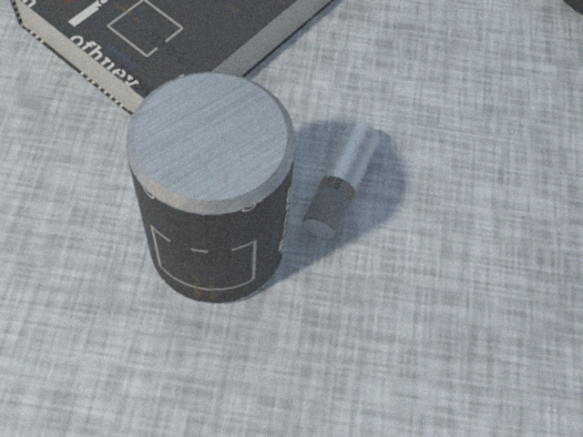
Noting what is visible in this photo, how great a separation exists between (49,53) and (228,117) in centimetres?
20.2

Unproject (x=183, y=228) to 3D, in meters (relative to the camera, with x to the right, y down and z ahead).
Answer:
(-0.047, 0.005, 0.339)

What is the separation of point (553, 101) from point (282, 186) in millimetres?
239

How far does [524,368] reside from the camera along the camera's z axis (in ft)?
1.347

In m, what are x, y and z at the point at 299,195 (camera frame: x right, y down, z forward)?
(0.004, -0.014, 0.451)

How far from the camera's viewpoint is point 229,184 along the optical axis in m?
0.325

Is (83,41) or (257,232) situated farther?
(83,41)

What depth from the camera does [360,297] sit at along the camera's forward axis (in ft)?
1.390

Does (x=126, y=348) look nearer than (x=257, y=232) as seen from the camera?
No

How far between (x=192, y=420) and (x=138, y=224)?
115 millimetres

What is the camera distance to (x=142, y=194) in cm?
33.6

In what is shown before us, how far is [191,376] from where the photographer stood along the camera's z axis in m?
0.398

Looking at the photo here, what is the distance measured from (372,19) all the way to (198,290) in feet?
0.757

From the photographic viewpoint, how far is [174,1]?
0.471m

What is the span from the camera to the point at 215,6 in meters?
0.471

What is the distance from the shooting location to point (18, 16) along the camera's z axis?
1.607 feet

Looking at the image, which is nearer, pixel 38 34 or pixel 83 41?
pixel 83 41
